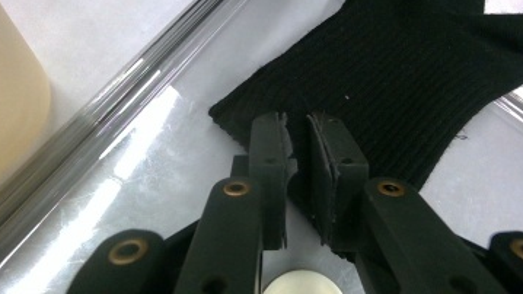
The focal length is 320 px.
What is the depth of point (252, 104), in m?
0.106
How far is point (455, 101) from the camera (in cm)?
13.0
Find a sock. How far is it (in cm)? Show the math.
Location: (408, 76)
Opposite edges: (332, 15), (456, 132)
Span in pixels = √((456 - 332)² + (132 - 15)²) = 170 px
Physical span ≈ 7.0 cm
Distance from the camera = focal length · physical span / span in pixels = 320 · 7.0 / 170 = 13.2 cm
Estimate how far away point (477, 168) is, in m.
0.149
